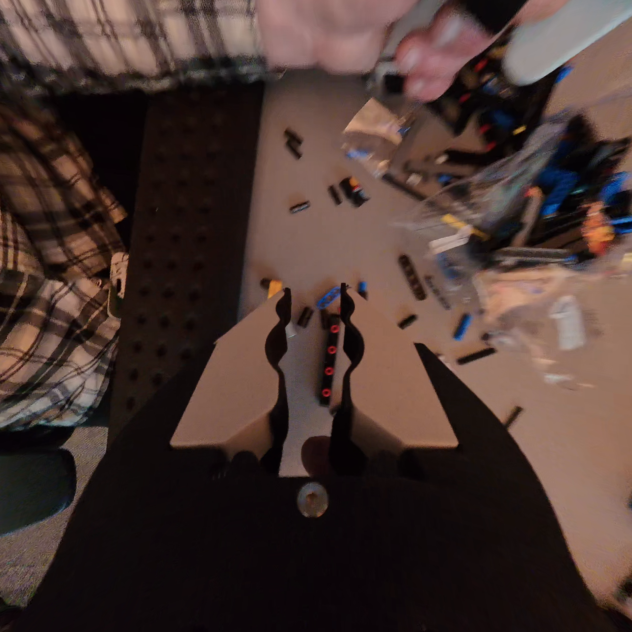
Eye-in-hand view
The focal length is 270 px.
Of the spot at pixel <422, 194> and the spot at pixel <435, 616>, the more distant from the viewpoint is the spot at pixel <422, 194>.
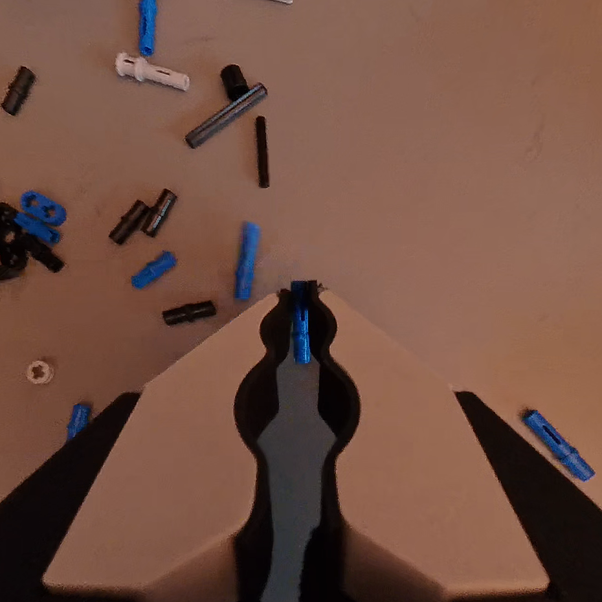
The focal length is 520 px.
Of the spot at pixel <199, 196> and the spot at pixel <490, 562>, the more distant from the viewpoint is the spot at pixel <199, 196>.
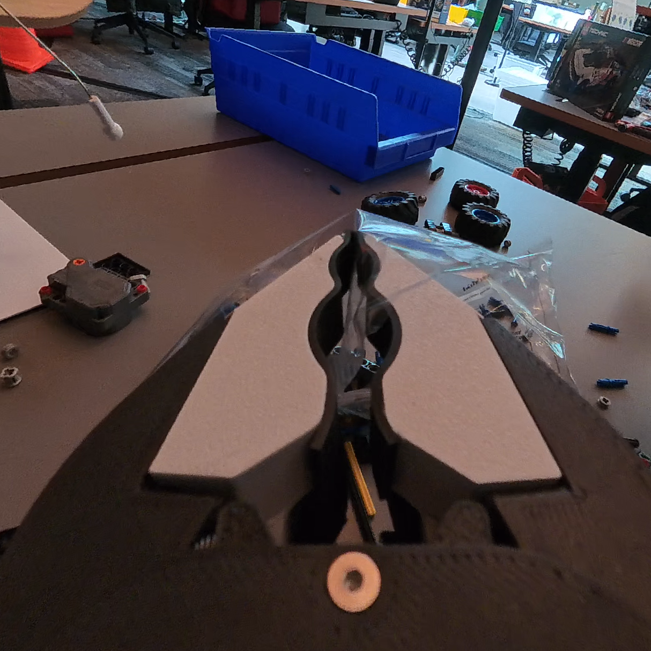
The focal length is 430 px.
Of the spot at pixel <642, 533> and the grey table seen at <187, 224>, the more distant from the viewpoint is the grey table seen at <187, 224>.
